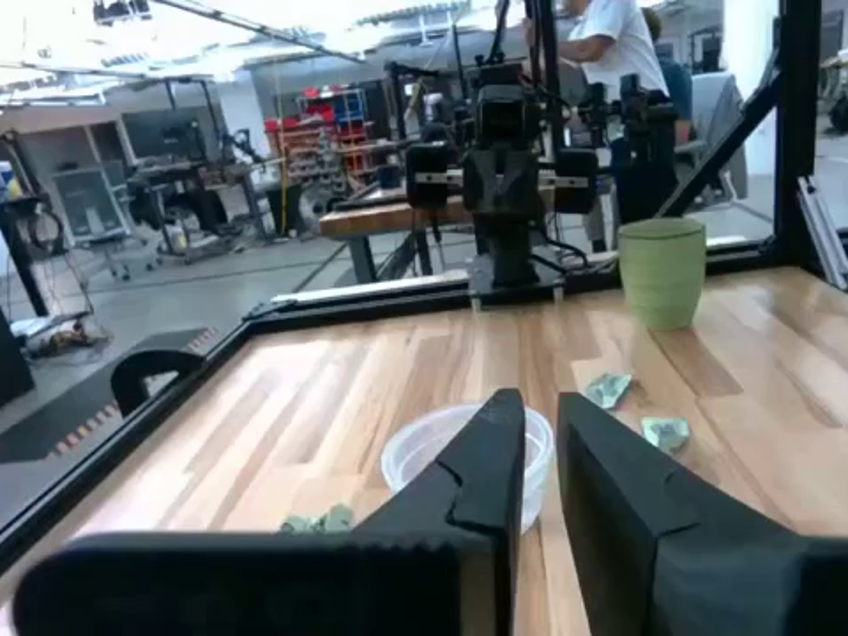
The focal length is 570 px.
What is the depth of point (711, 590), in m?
0.049
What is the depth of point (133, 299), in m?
3.939
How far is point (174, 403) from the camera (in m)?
0.602
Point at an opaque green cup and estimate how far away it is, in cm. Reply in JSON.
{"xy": [659, 241], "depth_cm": 56.5}
